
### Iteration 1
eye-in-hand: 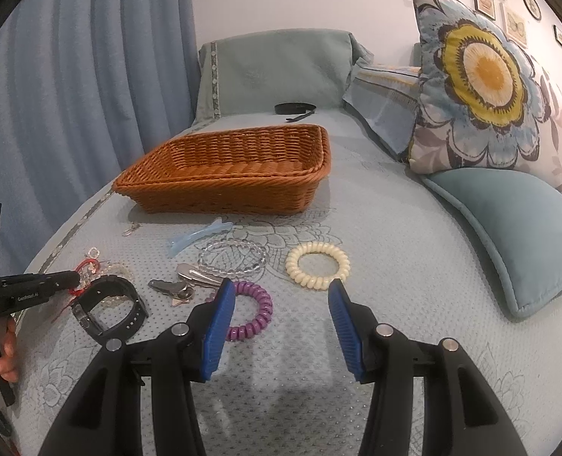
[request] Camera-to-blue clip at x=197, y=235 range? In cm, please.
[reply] The z-distance from the camera to the blue clip at x=197, y=235 is 23.8 centimeters.

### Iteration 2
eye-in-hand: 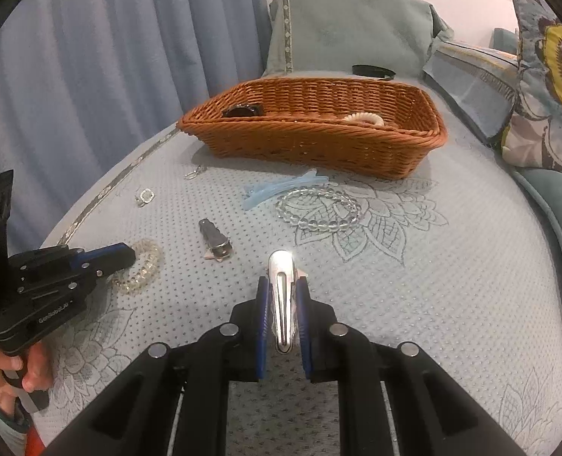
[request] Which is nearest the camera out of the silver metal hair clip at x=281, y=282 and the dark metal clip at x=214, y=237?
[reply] In the depth comparison of the silver metal hair clip at x=281, y=282 and the dark metal clip at x=214, y=237, the closer one is the silver metal hair clip.
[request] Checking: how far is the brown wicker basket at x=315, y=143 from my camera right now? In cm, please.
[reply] The estimated depth of the brown wicker basket at x=315, y=143 from the camera is 19.9 centimeters.
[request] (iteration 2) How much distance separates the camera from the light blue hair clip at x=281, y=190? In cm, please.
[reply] The light blue hair clip at x=281, y=190 is at a depth of 20.7 centimeters.
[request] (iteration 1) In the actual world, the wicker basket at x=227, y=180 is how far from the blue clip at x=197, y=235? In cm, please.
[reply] The direct distance between the wicker basket at x=227, y=180 and the blue clip at x=197, y=235 works out to 6.9 centimeters.
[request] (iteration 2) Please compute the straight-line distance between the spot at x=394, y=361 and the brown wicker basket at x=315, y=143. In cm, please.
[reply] Taking depth into account, the spot at x=394, y=361 and the brown wicker basket at x=315, y=143 are 18.4 centimeters apart.
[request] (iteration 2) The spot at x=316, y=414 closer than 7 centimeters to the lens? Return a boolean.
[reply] False
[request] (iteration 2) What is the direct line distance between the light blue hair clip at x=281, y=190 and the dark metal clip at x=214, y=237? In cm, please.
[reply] The actual distance between the light blue hair clip at x=281, y=190 and the dark metal clip at x=214, y=237 is close to 7.2 centimeters.
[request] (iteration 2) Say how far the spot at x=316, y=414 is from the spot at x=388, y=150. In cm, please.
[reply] Taking depth into account, the spot at x=316, y=414 and the spot at x=388, y=150 are 18.9 centimeters apart.
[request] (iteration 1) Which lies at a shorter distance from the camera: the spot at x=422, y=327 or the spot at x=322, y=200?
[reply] Between the spot at x=422, y=327 and the spot at x=322, y=200, the one more in the foreground is the spot at x=422, y=327.
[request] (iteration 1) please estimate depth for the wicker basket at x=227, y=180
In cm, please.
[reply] The camera's distance to the wicker basket at x=227, y=180 comes out to 21.7 centimeters.
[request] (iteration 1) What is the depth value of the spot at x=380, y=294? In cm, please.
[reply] The z-distance from the camera to the spot at x=380, y=294 is 17.6 centimeters.
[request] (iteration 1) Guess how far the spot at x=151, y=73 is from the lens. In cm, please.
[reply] The depth of the spot at x=151, y=73 is 66.5 centimeters.
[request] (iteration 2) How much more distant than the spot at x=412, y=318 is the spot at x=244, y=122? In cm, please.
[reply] The additional distance from the camera to the spot at x=244, y=122, beyond the spot at x=412, y=318, is 8.0 centimeters.
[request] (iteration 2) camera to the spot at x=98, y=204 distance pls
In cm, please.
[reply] The z-distance from the camera to the spot at x=98, y=204 is 27.4 centimeters.
